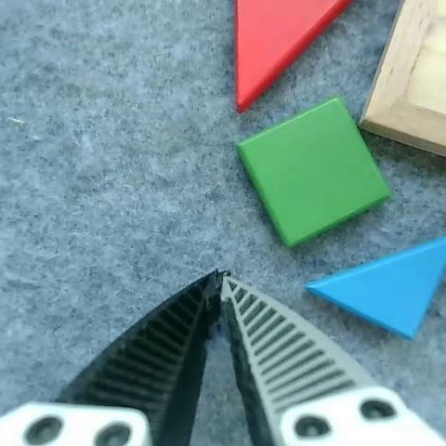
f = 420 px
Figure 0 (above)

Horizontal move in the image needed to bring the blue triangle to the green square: left.
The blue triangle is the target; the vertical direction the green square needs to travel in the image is down.
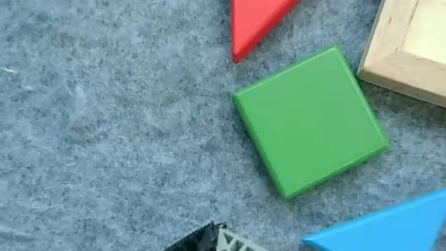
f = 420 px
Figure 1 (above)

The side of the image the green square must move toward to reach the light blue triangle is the right.
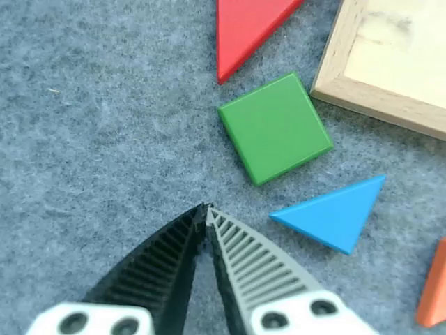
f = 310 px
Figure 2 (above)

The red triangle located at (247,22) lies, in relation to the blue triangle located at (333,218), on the left side of it in the image.
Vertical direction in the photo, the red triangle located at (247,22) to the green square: down.
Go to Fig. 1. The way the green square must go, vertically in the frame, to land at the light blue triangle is down.
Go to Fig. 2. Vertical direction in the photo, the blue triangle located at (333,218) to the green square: up.
